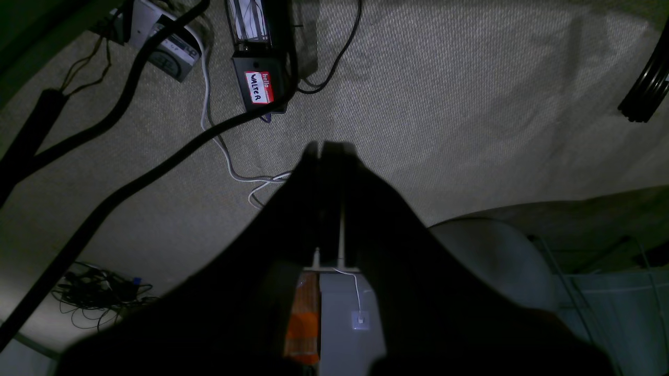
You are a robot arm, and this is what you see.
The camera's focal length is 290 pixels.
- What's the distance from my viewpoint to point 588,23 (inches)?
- 23.8 inches
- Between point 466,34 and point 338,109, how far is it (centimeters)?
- 32.8 centimeters
